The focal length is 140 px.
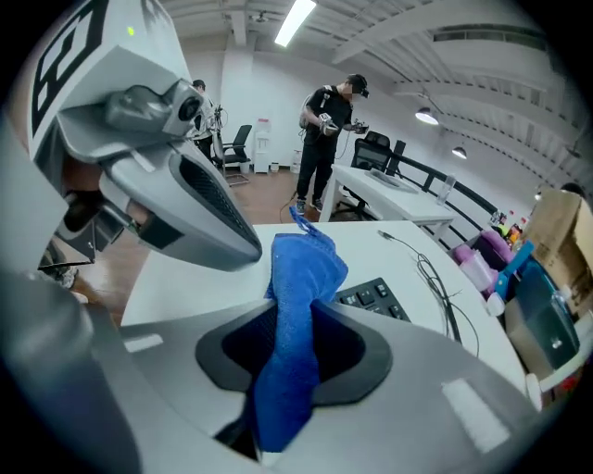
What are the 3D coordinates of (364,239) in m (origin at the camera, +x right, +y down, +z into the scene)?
(0.125, 0.011, 0.243)

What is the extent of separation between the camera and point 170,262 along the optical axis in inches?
5.85

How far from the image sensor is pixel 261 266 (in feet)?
0.561

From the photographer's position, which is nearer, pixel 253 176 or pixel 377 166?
pixel 377 166

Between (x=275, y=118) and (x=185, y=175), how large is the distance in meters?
3.125

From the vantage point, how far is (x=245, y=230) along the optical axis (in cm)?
9.6

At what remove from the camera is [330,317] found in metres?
0.074

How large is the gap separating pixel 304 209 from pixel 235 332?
68.83 inches

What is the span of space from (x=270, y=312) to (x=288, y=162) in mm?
3279

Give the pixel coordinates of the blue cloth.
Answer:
[311,265]

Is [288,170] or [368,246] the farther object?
[288,170]

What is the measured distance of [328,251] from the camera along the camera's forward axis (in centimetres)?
12.3

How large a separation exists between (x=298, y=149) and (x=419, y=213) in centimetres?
297.4

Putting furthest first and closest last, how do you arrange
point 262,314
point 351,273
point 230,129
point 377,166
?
point 230,129 → point 377,166 → point 351,273 → point 262,314

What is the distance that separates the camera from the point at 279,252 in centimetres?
11.9

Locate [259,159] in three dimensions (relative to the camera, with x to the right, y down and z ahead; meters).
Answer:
(-0.746, -1.492, 2.579)

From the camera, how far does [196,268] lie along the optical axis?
15.1 cm

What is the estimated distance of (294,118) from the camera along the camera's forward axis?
92.27 inches
